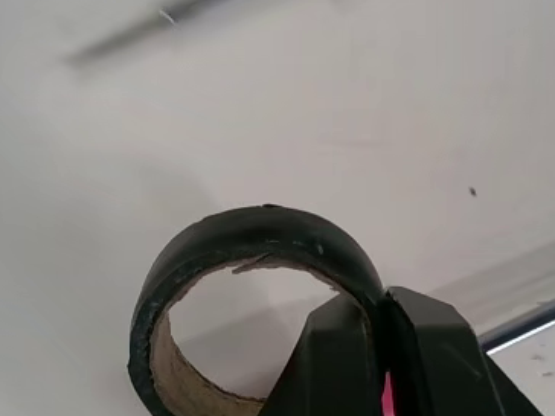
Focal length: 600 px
The z-distance from the camera to the spot at pixel [163, 348] is 9.0 centimetres.
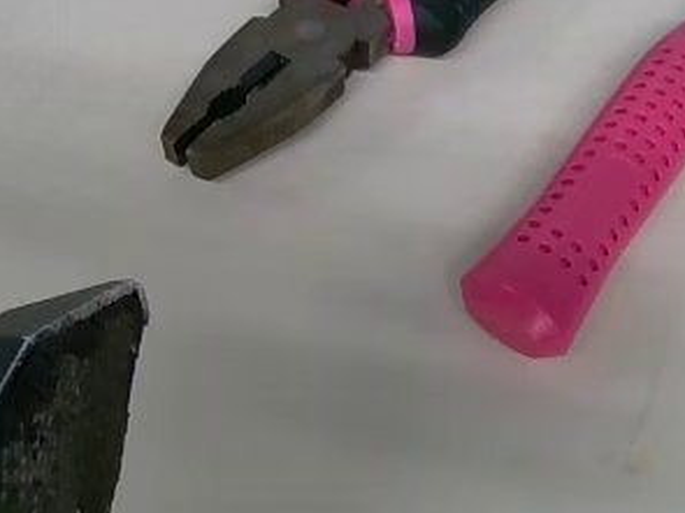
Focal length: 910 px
The z-distance from the camera to the spot at pixel [70, 305] is 8.6 centimetres.
